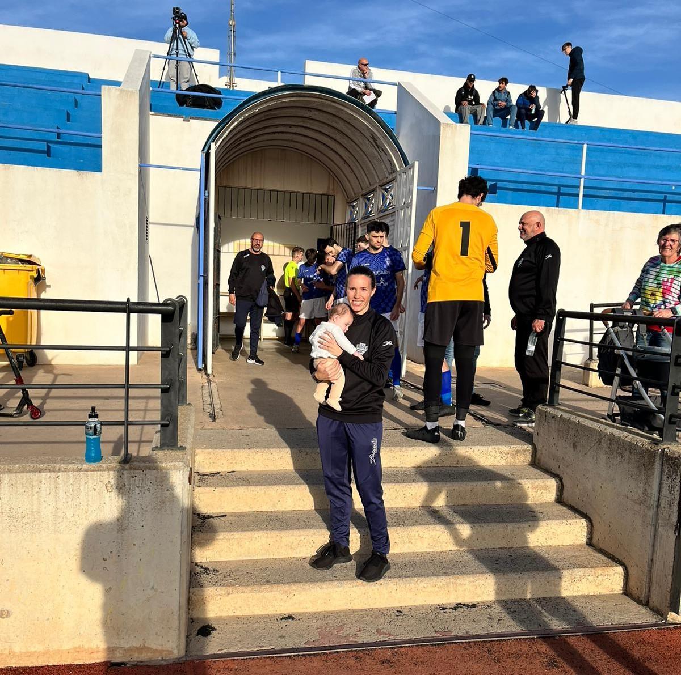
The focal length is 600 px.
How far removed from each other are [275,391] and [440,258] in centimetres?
286

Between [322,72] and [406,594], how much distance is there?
55.9ft

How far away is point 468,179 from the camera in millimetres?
5137

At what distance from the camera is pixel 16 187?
8062 millimetres

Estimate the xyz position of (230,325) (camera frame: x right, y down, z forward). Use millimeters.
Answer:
(-2448, -277, 13312)

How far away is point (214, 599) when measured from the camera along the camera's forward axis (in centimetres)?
362

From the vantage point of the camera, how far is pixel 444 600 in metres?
3.87

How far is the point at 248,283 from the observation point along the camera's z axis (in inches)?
348

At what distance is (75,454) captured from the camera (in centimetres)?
433

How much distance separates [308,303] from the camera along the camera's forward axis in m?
9.74

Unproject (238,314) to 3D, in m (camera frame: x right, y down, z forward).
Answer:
(-1.53, -0.35, 8.95)

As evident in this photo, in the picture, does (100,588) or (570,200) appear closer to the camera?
(100,588)

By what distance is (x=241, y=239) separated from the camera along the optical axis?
13156mm

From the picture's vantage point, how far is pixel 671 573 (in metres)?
3.79

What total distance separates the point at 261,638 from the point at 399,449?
1.88 metres

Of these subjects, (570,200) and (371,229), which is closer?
(371,229)

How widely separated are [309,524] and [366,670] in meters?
1.18

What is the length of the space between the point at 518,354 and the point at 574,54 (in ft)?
45.8

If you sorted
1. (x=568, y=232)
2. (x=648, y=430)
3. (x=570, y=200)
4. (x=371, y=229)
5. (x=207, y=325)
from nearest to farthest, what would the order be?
(x=648, y=430)
(x=371, y=229)
(x=207, y=325)
(x=568, y=232)
(x=570, y=200)

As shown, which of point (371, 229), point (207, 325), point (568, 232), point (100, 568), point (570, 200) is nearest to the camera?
point (100, 568)

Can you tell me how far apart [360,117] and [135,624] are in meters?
7.56

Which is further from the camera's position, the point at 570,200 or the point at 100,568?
the point at 570,200

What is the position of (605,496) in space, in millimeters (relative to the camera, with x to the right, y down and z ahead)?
(1946, 1170, 4402)
